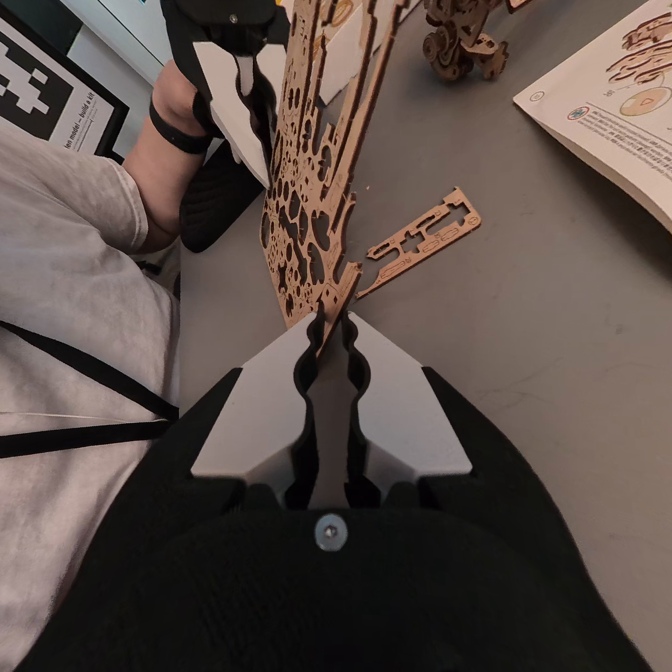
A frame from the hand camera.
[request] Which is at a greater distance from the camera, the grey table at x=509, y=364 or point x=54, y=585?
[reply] Point x=54, y=585.
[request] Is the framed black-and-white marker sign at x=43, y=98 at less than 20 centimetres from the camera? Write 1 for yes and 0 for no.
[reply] 0
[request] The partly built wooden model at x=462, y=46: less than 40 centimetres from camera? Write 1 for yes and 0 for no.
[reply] 1
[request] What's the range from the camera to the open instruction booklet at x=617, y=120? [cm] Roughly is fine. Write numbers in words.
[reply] Twelve centimetres.
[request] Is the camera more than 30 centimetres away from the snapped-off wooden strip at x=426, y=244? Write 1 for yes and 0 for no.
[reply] 0
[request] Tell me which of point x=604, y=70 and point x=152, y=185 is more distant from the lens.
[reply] Point x=152, y=185.
